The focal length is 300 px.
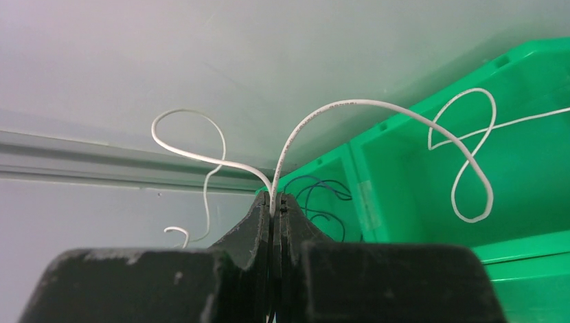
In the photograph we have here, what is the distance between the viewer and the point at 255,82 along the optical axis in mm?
218

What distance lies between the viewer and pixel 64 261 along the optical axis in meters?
0.03

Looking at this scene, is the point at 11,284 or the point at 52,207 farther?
the point at 52,207

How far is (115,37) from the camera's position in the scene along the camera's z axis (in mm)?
160

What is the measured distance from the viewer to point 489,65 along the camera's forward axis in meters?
0.20

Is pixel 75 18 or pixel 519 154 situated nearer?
pixel 75 18

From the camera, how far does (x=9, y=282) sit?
0.22 meters

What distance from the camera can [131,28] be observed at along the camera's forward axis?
0.16 meters

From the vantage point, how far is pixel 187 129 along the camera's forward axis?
27.1 centimetres

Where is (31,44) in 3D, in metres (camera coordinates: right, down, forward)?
(-0.136, -0.063, 0.157)

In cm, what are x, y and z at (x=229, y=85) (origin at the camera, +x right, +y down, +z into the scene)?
(-4.1, -5.6, 21.7)

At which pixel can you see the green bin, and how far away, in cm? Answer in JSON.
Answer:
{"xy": [535, 270], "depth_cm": 16.8}

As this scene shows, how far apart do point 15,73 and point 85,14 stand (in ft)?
0.24

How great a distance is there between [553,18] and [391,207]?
16.9cm

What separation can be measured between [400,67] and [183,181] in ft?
0.81

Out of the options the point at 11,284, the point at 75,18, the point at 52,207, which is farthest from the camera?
the point at 52,207

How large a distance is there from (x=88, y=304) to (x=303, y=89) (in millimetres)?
221

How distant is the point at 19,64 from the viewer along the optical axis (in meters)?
0.17
